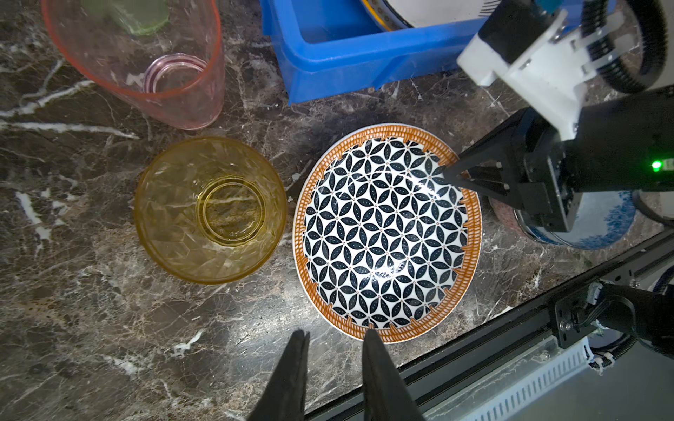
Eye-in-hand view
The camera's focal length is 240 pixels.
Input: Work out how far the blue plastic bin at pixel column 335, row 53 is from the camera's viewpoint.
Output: 15.7 cm
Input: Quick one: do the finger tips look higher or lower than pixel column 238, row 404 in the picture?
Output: higher
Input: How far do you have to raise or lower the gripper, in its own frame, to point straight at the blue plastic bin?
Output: up 10.5 cm
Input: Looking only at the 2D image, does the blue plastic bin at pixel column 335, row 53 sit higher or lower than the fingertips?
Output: higher
